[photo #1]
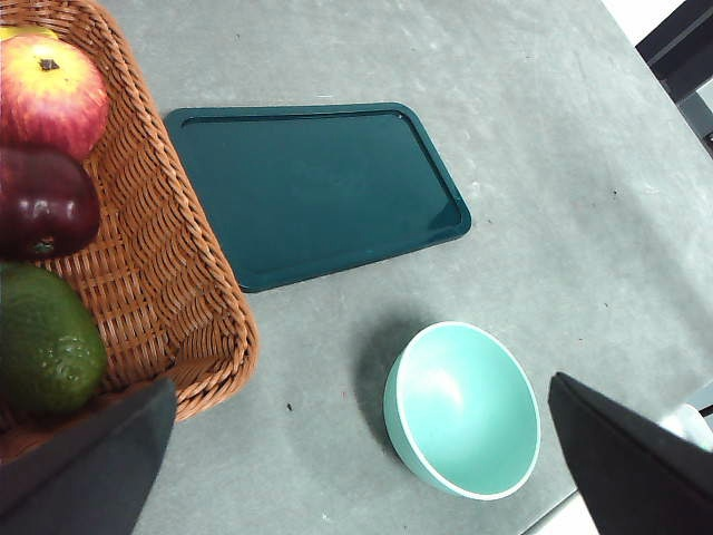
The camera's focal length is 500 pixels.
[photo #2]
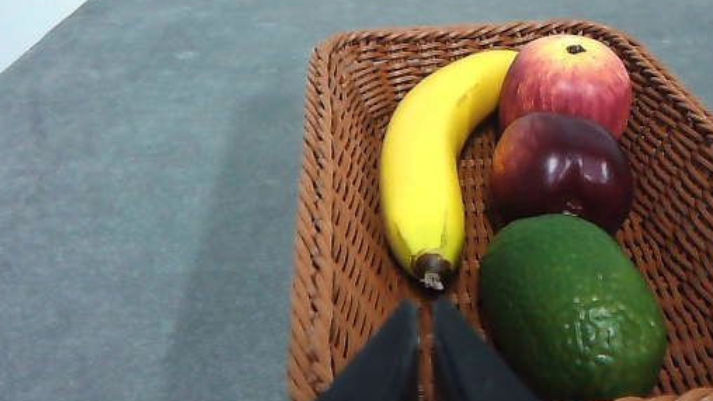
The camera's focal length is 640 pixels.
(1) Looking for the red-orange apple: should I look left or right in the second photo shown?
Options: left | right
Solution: right
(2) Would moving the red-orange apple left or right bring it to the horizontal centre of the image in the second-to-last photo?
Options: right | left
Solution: right
